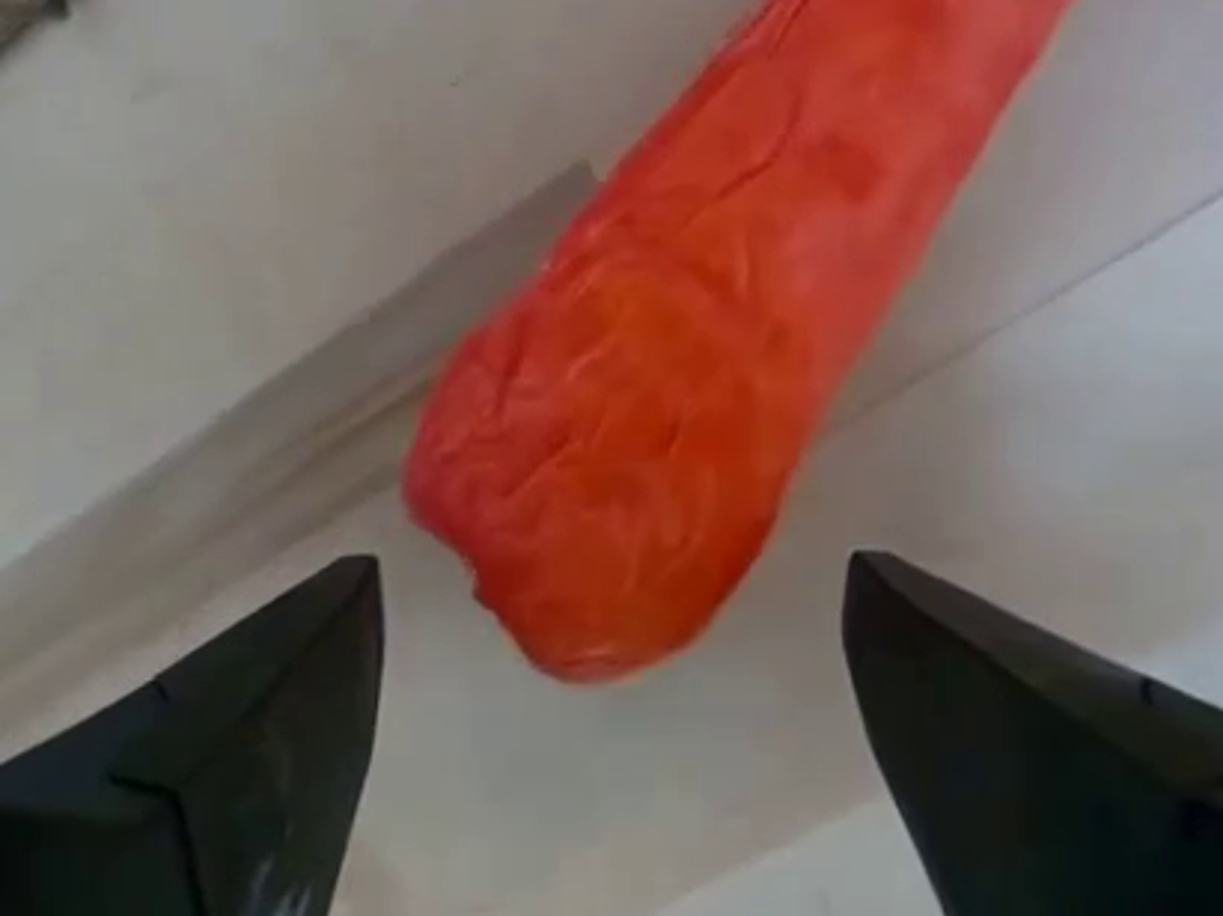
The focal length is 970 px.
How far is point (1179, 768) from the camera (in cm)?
6.1
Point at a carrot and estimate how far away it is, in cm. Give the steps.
Pixel: (635, 397)
Opposite edges: (626, 159), (886, 309)
Apparent size = √((886 - 626)² + (309 - 159)²) = 300 px
Real size ≈ 2.7 cm
Distance = focal length · real size / apparent size = 970 · 2.7 / 300 = 8.7 cm
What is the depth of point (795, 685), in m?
0.12
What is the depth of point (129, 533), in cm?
13.2
